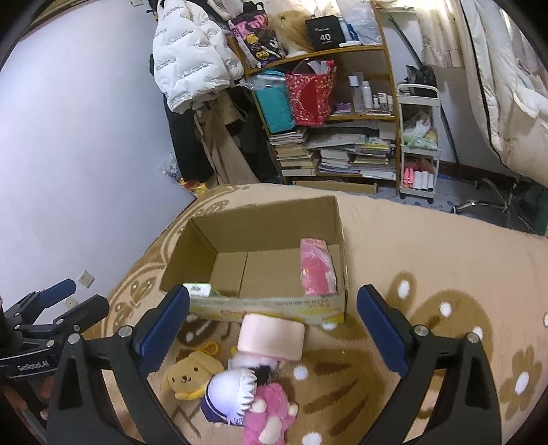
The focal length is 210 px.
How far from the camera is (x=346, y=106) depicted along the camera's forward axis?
89.0 cm

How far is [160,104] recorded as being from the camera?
41.52 inches

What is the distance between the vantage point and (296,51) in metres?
0.73

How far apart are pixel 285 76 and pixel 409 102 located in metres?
0.56

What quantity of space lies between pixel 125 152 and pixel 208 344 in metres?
1.22

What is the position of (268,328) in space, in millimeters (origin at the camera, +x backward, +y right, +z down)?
(-237, -7, 124)

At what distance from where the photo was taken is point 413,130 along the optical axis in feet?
2.37

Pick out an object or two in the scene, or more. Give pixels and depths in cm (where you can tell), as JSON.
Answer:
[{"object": "pink plush", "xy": [269, 414]}, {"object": "pale pink roll", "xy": [272, 337], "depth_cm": 23.2}]

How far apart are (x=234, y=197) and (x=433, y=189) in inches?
36.45

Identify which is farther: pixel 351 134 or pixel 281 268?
pixel 351 134

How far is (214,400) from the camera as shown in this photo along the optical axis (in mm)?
166

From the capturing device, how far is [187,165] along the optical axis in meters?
1.11

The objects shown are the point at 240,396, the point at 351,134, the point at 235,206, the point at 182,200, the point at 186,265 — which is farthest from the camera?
the point at 182,200

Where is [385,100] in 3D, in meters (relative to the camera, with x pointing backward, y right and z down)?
(-0.748, 0.516, -0.588)

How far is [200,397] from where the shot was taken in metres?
0.23

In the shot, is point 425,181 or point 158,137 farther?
point 158,137

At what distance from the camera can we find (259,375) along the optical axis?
0.22 meters

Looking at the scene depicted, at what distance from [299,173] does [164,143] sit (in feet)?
2.88
